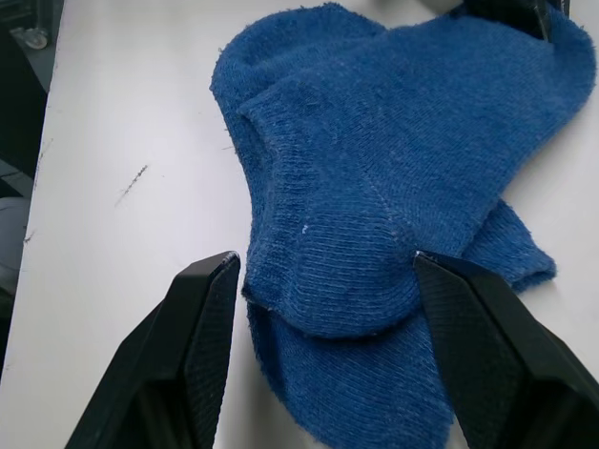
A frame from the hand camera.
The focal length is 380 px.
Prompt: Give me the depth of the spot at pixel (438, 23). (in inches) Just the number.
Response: 6.1

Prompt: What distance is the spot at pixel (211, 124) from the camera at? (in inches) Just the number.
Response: 5.7

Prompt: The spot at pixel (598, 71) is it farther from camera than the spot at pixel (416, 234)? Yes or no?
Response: yes

